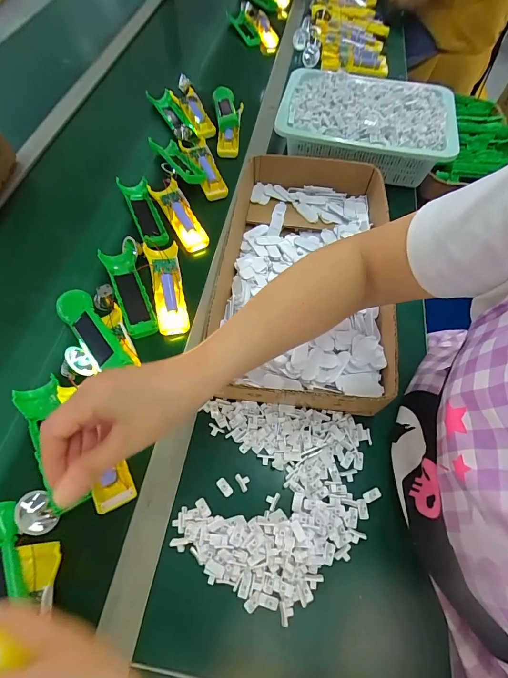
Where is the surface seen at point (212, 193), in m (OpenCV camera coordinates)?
(-0.073, -0.257, 0.602)

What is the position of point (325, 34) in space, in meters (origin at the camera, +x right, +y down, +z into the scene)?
(0.144, -0.617, 0.688)

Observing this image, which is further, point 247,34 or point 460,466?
point 247,34

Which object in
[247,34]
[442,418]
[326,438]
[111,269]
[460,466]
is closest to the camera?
[460,466]

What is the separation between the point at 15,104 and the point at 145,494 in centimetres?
162.9

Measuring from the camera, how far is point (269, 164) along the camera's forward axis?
56.1cm

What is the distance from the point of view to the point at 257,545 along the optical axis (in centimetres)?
34.9

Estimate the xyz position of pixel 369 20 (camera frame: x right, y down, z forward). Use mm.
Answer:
(245, -675, 720)

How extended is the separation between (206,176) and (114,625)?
61.1 centimetres

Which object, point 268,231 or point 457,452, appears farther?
point 268,231

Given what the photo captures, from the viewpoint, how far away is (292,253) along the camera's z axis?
0.532m

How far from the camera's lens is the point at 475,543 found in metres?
0.238

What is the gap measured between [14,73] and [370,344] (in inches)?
62.82

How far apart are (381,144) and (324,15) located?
0.389 meters

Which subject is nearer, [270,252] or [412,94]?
[270,252]

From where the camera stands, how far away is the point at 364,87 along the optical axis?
581 millimetres

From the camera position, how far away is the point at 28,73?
1.221m

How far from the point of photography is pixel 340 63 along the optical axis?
72.7cm

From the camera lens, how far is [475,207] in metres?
0.251

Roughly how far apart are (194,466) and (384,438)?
0.764 ft

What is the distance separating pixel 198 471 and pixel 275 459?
0.091 m

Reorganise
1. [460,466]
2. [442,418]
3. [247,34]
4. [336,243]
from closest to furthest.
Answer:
[460,466]
[442,418]
[336,243]
[247,34]

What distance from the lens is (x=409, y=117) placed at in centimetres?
57.8
